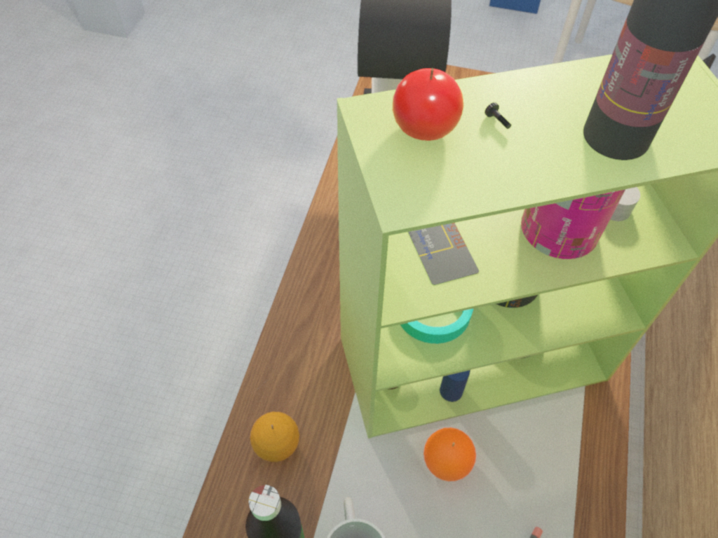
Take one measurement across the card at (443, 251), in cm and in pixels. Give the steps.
Physical size ≈ 5.3 cm
Edge pixels: (422, 262), (464, 242)
Apparent size = √((464 - 422)² + (262 - 242)²) = 47 px
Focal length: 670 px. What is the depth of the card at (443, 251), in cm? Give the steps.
Distance = focal length × physical size / apparent size = 670 × 5.3 / 47 = 75.6 cm
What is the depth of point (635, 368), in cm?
171.4
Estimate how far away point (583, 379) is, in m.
0.983
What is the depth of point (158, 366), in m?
1.699
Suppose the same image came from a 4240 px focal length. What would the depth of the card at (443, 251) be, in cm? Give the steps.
Distance = focal length × physical size / apparent size = 4240 × 5.3 / 47 = 478.1 cm
